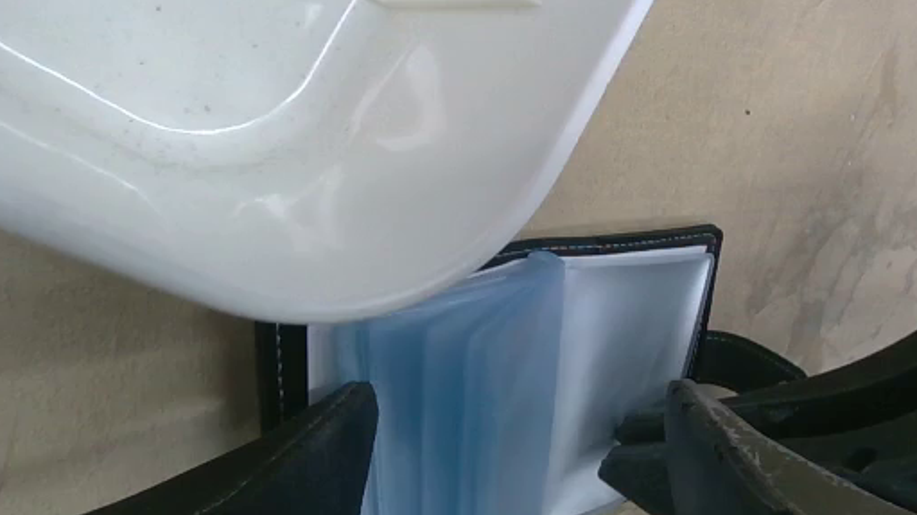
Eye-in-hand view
3 cm forward along the gripper axis — would that still leave it short of the long white oblong tray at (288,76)?
a: No
b: Yes
-> b: Yes
Determine the left-right offset of the long white oblong tray from the fingertips.
a: left by 5 cm
b: right by 5 cm
-> a: left by 5 cm
